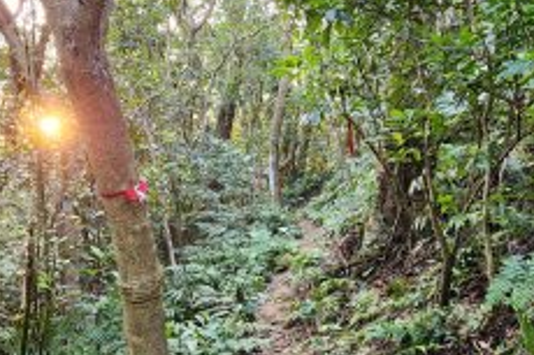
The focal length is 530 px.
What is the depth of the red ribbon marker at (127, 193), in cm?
275.5
